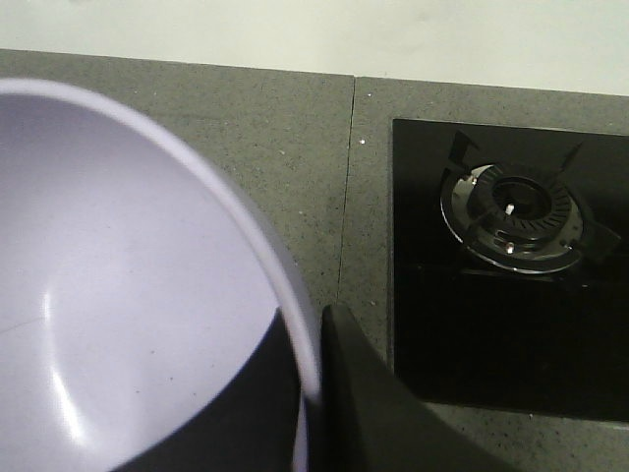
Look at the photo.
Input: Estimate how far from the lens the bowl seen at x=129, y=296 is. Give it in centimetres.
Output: I'd estimate 17 centimetres.
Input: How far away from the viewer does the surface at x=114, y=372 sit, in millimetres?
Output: 164 millimetres, roughly.
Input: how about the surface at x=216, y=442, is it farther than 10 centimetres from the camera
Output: no
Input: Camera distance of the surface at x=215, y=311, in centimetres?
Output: Estimated at 15 centimetres.
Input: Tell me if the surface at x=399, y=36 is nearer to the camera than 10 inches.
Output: no
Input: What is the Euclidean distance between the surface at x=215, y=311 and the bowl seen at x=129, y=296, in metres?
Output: Looks like 0.03 metres.
